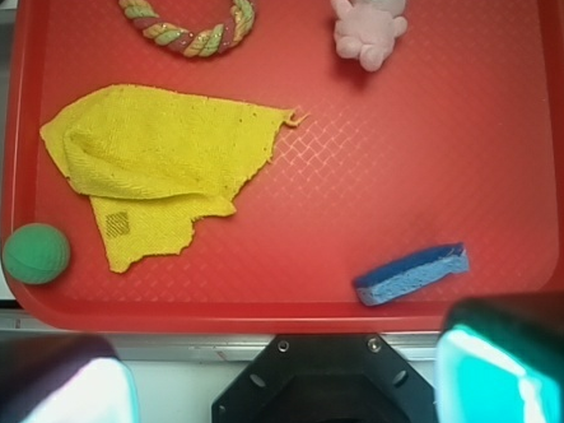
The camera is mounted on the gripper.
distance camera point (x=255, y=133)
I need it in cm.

27.9

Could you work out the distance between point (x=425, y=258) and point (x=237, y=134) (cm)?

14.6

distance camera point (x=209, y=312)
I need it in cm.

26.7

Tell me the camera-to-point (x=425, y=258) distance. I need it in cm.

26.3

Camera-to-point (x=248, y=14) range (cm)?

28.0

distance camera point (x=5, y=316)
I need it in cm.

27.7

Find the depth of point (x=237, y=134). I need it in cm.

27.9

